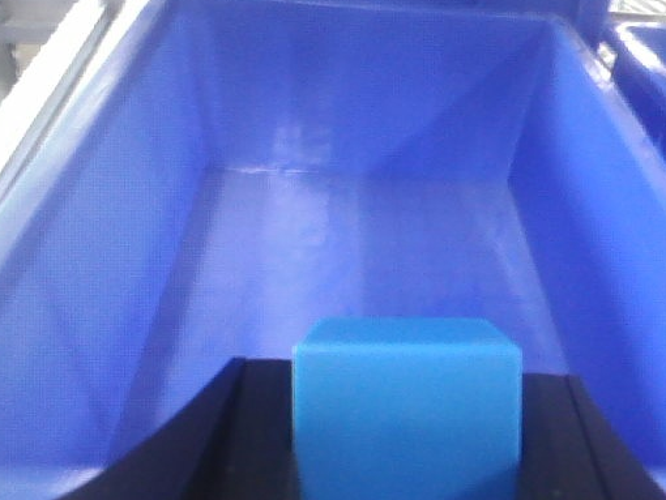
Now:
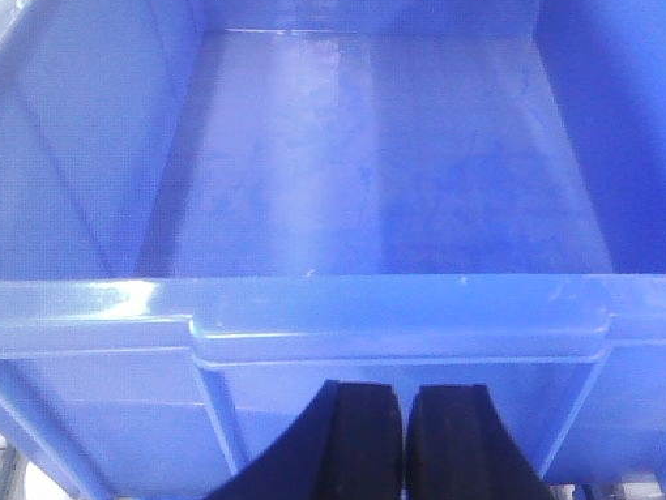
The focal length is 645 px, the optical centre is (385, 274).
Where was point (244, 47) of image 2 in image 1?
[241, 184]
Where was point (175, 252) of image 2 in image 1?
[164, 392]
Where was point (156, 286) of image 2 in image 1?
hidden
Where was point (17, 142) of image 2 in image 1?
[30, 309]
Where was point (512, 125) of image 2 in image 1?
[488, 268]
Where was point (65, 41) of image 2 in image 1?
[81, 207]
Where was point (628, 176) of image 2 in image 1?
[594, 331]
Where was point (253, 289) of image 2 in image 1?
hidden
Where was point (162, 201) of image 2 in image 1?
[154, 337]
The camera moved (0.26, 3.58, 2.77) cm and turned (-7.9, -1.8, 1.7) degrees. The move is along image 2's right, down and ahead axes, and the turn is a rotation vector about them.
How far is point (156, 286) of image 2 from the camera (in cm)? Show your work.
Match in image 1: hidden, so can't triangulate
Depth ~ 19.4 cm
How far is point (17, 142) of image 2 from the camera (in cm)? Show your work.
Match in image 1: (30, 309)
Lens distortion: small
Corrected for the turn = (30, 309) rotated by (7.9, 1.8, -1.7) degrees = (56, 230)
Disparity in y = 230 - 142 = 88 px
Pixels from centre = 230 - 274 = -44 px
Depth = (focal length * move down - pixels from centre * move ahead) / disparity = (645 * 3.58 - (-44) * 2.77) / 88 = (2309.1 - (-121.88)) / 88 = 2430.98 / 88 = 27.6 cm
